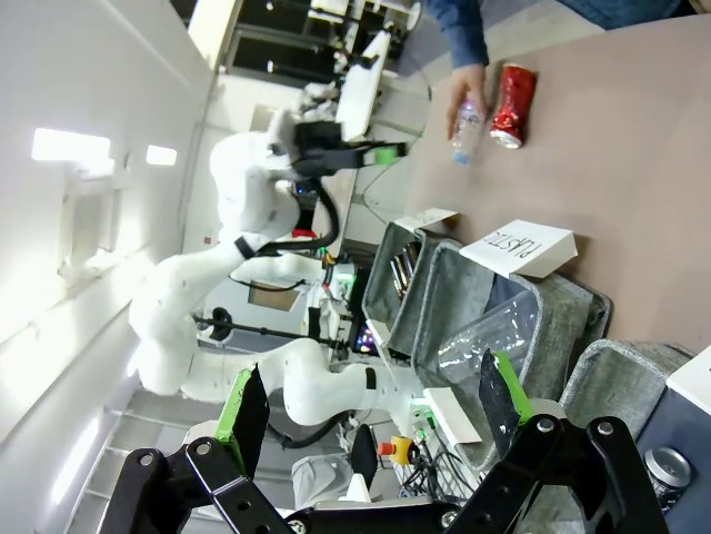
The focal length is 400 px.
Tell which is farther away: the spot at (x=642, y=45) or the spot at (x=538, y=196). the spot at (x=538, y=196)
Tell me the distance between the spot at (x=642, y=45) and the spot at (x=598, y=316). about 289 mm
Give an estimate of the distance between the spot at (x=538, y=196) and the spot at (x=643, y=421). about 339 mm
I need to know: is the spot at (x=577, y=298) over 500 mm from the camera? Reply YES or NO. NO
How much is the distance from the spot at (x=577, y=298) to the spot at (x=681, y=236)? about 121 mm
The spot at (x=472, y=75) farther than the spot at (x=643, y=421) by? about 364 mm
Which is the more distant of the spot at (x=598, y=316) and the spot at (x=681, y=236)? the spot at (x=598, y=316)
